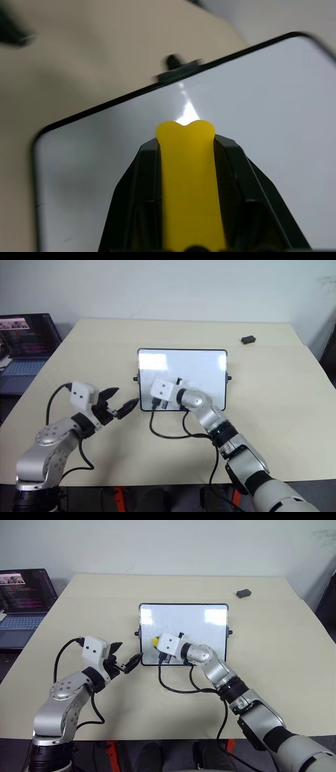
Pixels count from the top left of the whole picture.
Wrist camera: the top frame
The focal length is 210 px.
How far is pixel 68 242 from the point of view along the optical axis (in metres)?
0.102

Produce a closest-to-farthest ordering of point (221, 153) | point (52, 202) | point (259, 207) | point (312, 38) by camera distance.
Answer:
point (259, 207) → point (221, 153) → point (52, 202) → point (312, 38)

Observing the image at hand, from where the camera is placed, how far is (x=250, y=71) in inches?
5.26

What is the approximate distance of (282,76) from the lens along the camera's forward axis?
130 millimetres

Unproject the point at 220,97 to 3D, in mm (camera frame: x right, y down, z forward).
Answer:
(34, -17, 128)

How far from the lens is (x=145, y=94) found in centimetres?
13.5

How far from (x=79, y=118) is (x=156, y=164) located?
77 millimetres

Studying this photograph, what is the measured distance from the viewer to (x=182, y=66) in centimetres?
13.7

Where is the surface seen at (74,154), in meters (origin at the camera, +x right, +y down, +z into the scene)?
(-0.054, 0.017, 0.122)

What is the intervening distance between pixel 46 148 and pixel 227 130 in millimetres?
109

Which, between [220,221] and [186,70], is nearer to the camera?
[220,221]

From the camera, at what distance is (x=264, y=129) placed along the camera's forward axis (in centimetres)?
11.7

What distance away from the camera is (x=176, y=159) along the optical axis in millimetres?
90

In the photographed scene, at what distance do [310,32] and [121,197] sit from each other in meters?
0.184

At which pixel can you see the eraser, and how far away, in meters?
(188, 178), 0.087 meters

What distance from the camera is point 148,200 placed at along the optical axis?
6.1 centimetres

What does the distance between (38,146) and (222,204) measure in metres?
0.112

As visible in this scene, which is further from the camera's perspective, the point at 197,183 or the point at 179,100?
the point at 179,100
